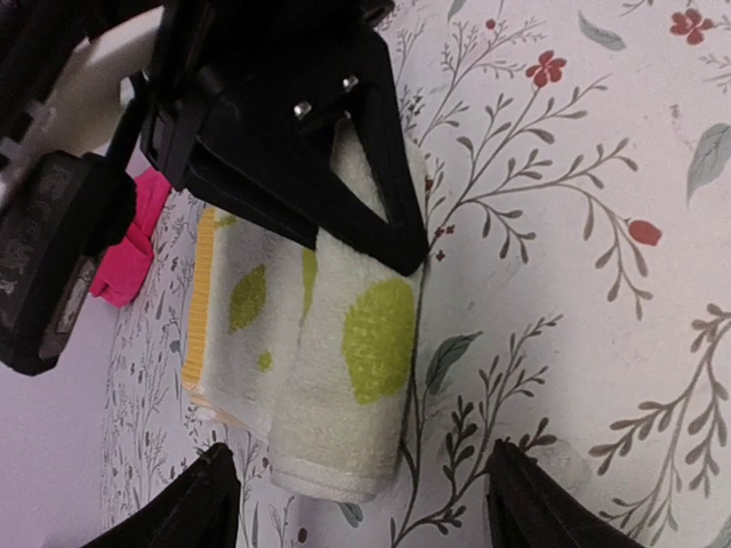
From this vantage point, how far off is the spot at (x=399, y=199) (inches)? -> about 5 in
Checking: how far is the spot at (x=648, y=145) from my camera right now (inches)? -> about 4 in
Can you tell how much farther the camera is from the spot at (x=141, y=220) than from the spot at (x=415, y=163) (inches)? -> about 13 in
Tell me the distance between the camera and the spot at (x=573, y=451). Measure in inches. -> about 3 in
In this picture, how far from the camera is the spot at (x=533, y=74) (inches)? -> about 5 in
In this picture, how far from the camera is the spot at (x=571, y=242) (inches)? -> about 4 in
